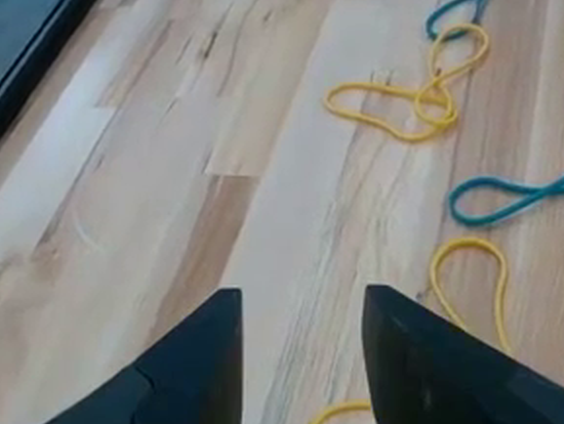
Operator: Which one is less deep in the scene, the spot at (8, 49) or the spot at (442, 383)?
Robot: The spot at (442, 383).
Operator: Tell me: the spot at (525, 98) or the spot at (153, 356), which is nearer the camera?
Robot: The spot at (153, 356).
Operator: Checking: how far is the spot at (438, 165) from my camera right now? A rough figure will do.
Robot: 31 cm.
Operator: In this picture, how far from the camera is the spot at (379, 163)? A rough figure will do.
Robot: 32 cm.
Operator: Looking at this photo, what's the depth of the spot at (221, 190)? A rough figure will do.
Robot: 35 cm.
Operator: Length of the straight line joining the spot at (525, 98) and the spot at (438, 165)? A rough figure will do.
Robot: 6 cm.
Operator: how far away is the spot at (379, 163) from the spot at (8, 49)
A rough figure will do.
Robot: 239 cm.
